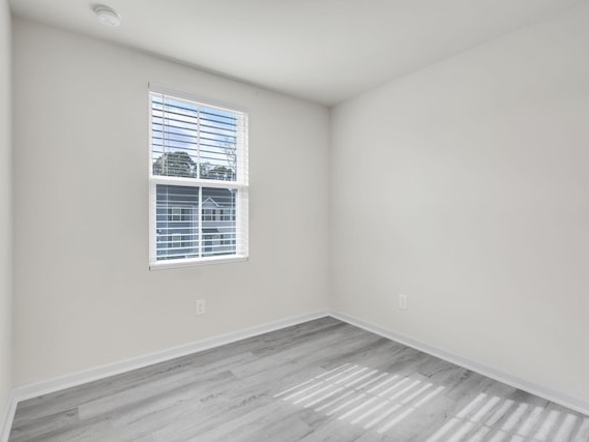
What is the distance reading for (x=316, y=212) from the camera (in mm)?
3661

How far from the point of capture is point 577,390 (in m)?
1.96

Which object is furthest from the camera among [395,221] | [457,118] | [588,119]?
[395,221]

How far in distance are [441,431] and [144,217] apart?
2.45 metres

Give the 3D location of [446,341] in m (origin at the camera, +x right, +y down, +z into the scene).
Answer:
(1.27, 1.00, 2.64)

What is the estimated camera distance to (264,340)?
3029mm

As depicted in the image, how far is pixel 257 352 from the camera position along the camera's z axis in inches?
109

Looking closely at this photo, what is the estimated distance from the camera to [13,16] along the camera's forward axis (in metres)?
2.03

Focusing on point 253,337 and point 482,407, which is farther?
point 253,337

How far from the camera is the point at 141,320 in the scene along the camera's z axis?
2504 mm

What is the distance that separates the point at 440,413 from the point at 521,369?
749 millimetres

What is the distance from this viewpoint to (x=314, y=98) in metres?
3.47

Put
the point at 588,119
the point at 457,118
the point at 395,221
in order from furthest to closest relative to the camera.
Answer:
the point at 395,221, the point at 457,118, the point at 588,119

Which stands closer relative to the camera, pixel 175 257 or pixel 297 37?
pixel 297 37

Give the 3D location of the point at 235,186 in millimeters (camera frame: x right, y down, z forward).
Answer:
(-562, -326, 3017)

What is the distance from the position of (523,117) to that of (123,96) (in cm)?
289

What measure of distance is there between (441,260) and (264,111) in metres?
2.18

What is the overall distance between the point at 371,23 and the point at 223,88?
4.65 ft

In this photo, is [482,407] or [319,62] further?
[319,62]

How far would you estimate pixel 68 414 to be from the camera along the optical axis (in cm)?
191

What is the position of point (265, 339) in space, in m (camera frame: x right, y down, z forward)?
(-0.28, 1.14, 3.06)

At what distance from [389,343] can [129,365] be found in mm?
2227

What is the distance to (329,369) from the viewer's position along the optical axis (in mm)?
2479
